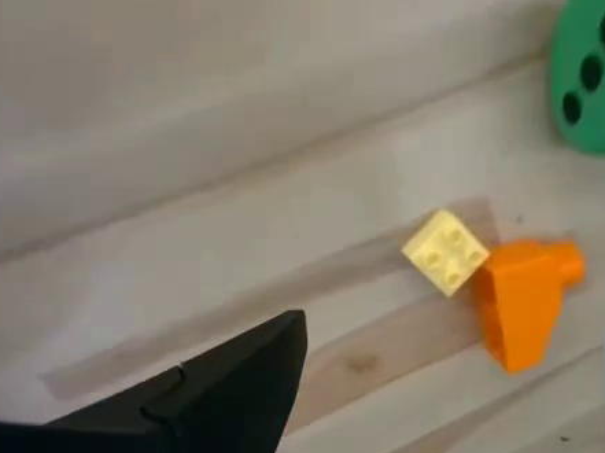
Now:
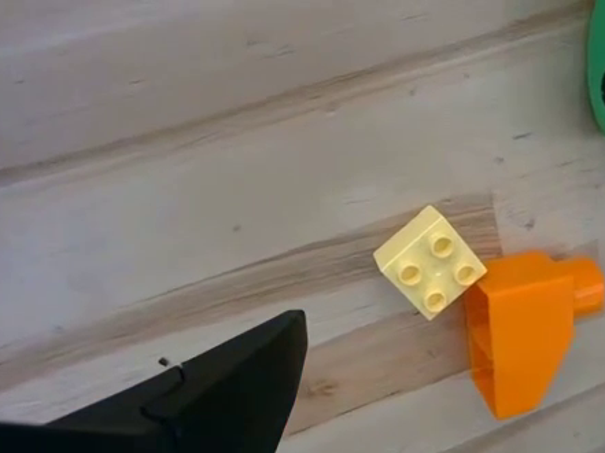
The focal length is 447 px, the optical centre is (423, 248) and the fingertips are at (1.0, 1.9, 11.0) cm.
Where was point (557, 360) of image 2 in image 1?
[551, 321]
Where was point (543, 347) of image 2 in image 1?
[539, 311]
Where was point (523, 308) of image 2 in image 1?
[520, 281]
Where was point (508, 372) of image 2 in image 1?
[514, 337]
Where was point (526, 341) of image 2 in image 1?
[525, 306]
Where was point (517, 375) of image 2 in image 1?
[521, 338]
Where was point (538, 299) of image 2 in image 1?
[531, 273]
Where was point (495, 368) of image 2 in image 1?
[504, 333]
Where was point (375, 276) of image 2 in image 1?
[406, 267]
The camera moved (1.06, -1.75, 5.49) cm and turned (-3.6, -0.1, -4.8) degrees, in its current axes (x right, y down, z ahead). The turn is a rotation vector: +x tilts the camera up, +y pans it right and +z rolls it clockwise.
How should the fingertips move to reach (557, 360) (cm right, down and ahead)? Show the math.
Match in image 1: (551, 321)
Lens distortion: small
With the camera's turn undone = (551, 321) rotated by (3.6, 0.1, 4.8) degrees = (545, 303)
Parallax in y = 303 - 360 = -57 px
Pixels from centre = 303 - 248 = 55 px
Depth = (focal length · move down - pixels from centre · move ahead) / parallax = (447 · (-1.75) - 55 · 5.49) / (-57) = (-782.25 - 301.95) / (-57) = -1084.2 / (-57) = 19.0 cm
Right of the camera = (x - centre x) · depth / focal length = (557 - 423) · 19.0 / 447 = 5.7 cm
Down from the camera = (y - centre y) · depth / focal length = (360 - 248) · 19.0 / 447 = 4.8 cm
Offset = (right, down, depth) - fingertips = (5.7, 4.8, 19.0) - (1.0, 1.9, 11.0) = (4.7, 2.9, 8.0) cm
Between the fingers? no
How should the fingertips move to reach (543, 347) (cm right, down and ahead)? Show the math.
Match in image 1: (539, 311)
Lens distortion: small
With the camera's turn undone = (539, 311) rotated by (3.6, 0.1, 4.8) degrees = (534, 292)
Parallax in y = 292 - 347 = -55 px
Pixels from centre = 292 - 248 = 44 px
Depth = (focal length · move down - pixels from centre · move ahead) / parallax = (447 · (-1.75) - 44 · 5.49) / (-55) = (-782.25 - 241.56) / (-55) = -1023.81 / (-55) = 18.6 cm
Right of the camera = (x - centre x) · depth / focal length = (543 - 423) · 18.6 / 447 = 5.0 cm
Down from the camera = (y - centre y) · depth / focal length = (347 - 248) · 18.6 / 447 = 4.1 cm
Offset = (right, down, depth) - fingertips = (5.0, 4.1, 18.6) - (1.0, 1.9, 11.0) = (4.0, 2.2, 7.6) cm
Between the fingers? no
